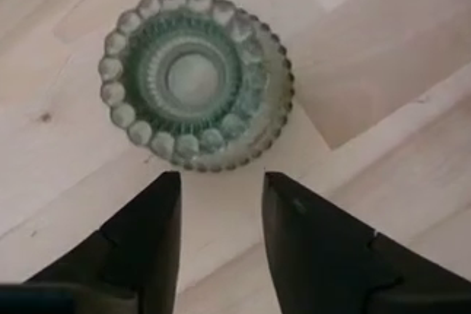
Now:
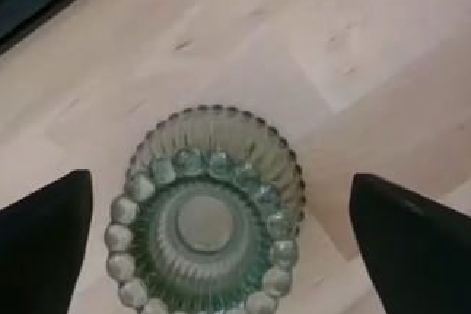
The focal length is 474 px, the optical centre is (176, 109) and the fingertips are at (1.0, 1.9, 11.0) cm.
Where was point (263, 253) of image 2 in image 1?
[237, 89]
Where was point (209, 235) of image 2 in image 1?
[198, 91]
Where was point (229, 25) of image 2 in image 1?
out of view
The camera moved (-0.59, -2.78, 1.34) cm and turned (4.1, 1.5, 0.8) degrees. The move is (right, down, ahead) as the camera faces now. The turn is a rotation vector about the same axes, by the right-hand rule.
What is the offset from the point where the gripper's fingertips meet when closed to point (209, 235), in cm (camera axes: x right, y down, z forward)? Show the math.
Same point in image 1: (198, 91)
Lens distortion: small
Corrected for the turn = (198, 91) rotated by (-4.1, -1.5, -0.8) degrees = (186, 125)
Shift in y = 125 - 235 = -110 px
Pixels from centre = 125 - 109 = 16 px
Depth = (focal length * move down - pixels from centre * move ahead) / shift = (474 * (-2.78) - 16 * 1.34) / (-110) = (-1317.72 - 21.44) / (-110) = -1339.16 / (-110) = 12.2 cm
Right of the camera = (x - centre x) * depth / focal length = (209 - 176) * 12.2 / 474 = 0.8 cm
Down from the camera = (y - centre y) * depth / focal length = (235 - 109) * 12.2 / 474 = 3.2 cm
Offset = (right, down, depth) - fingertips = (0.8, 3.2, 12.2) - (1.0, 1.9, 11.0) = (-0.2, 1.3, 1.2) cm
Between the fingers? maybe
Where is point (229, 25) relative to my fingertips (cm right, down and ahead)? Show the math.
Same point in image 1: out of view, so can't triangulate
Estimated depth ~ 18.6 cm
Right of the camera = (x - centre x) * depth / focal length = (229 - 176) * 18.6 / 474 = 2.1 cm
Down from the camera = (y - centre y) * depth / focal length = (25 - 109) * 18.6 / 474 = -3.3 cm
Offset = (right, down, depth) - fingertips = (2.1, -3.3, 18.6) - (1.0, 1.9, 11.0) = (1.1, -5.2, 7.6) cm
Between the fingers? no
